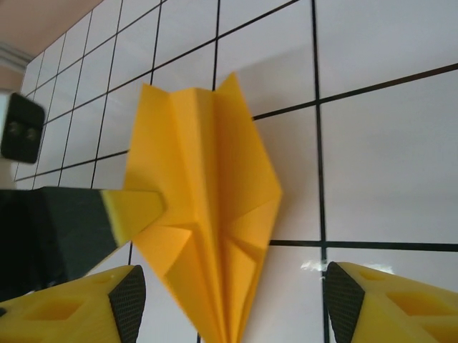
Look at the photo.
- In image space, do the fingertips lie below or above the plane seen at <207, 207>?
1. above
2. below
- 2. below
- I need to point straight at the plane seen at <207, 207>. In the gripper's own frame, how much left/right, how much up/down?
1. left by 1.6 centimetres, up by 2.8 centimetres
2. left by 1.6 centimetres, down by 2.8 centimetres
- 2. left by 1.6 centimetres, down by 2.8 centimetres
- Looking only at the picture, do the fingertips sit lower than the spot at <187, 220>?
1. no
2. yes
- 2. yes
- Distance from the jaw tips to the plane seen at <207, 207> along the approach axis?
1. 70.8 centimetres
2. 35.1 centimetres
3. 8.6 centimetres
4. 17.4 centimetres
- 3. 8.6 centimetres
